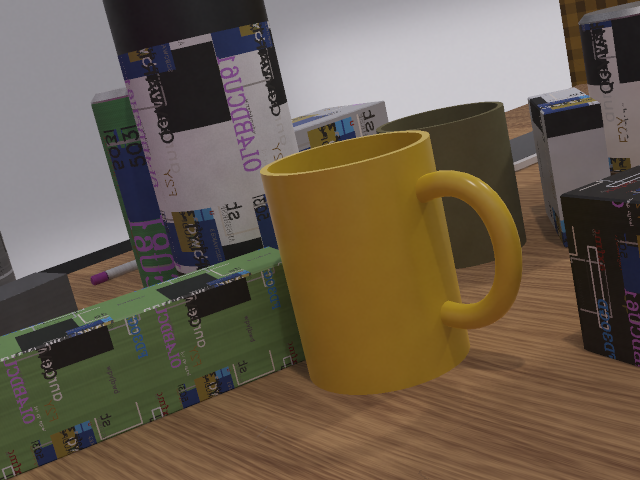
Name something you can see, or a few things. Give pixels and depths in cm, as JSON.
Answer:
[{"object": "mug", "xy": [382, 260], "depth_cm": 32.4}]

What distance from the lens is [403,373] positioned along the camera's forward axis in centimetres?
33.5

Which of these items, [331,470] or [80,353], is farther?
[80,353]

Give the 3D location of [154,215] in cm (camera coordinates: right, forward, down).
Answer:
(-9.1, 47.0, -1.3)

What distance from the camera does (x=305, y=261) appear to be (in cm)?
33.3

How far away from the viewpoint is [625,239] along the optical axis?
29.5cm

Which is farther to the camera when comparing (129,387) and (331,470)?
(129,387)

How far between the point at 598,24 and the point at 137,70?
0.312m

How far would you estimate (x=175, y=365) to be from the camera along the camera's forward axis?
14.20 inches

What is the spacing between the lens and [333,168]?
31.5 cm

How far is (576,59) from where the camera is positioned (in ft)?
3.528

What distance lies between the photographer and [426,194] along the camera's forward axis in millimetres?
323

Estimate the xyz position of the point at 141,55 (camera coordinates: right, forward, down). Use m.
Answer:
(-0.082, 0.393, -0.085)

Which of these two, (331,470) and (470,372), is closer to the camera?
(331,470)

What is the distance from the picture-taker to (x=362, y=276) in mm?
325

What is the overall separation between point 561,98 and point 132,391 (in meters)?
0.285

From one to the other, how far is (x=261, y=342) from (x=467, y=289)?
0.116m

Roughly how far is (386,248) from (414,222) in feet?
0.050
